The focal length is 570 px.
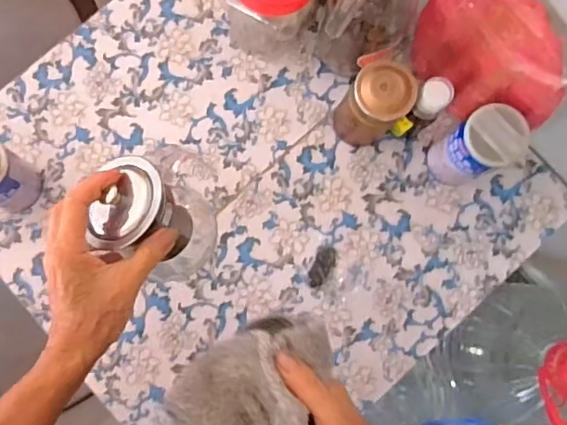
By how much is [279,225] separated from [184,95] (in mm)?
203

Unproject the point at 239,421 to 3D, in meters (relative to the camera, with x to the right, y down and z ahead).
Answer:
(-0.032, 0.148, 0.396)

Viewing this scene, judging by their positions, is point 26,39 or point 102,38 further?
point 26,39

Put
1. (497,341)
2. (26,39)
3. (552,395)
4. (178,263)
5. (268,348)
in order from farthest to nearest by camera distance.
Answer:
(26,39)
(497,341)
(552,395)
(178,263)
(268,348)

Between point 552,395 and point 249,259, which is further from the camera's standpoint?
point 552,395

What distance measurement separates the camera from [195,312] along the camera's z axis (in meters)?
0.666

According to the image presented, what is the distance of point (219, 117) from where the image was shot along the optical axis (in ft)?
2.303

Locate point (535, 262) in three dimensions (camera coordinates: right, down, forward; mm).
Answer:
(398, 80, 945)

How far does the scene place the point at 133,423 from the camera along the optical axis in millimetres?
638

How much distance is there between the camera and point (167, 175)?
1.405 ft

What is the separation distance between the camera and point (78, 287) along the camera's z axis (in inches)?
14.87

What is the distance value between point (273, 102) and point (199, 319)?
28.3 cm

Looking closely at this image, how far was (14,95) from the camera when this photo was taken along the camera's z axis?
0.677m

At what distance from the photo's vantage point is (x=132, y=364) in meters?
0.648

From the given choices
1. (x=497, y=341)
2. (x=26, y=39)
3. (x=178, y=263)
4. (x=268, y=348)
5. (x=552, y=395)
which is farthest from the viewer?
(x=26, y=39)

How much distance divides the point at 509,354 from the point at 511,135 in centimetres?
44.4

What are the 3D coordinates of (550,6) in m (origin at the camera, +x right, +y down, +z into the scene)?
(0.243, -0.189, 0.551)

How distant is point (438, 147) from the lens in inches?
28.14

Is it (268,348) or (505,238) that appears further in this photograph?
(505,238)

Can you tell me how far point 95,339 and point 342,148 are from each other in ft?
1.383

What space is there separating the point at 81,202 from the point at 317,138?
37.9cm

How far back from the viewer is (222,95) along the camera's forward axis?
70.5cm

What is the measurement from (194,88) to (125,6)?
0.456 ft
